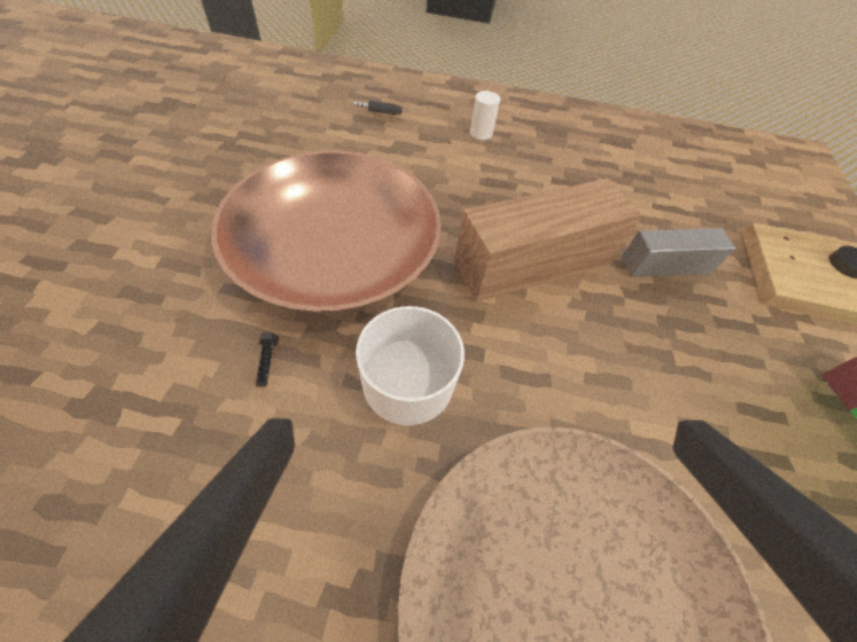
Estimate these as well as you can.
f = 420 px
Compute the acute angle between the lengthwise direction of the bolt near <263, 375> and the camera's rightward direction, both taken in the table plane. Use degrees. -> 86°
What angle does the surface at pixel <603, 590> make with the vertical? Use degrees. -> 90°
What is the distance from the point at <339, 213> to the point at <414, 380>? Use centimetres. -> 14cm
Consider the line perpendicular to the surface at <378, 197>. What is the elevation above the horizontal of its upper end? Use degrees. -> 55°
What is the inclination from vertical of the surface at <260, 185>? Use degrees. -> 35°
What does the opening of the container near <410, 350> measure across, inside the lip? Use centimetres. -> 5cm
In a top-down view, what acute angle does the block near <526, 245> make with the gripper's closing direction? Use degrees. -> 22°
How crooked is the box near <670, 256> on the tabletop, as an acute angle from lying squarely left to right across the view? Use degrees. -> 7°
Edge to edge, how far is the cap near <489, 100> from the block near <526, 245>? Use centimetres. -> 12cm
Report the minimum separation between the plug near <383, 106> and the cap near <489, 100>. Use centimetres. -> 6cm
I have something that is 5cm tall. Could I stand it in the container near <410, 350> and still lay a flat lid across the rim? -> no
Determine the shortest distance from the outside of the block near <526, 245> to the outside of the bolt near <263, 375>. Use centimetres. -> 12cm
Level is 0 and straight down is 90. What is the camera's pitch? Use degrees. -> 56°
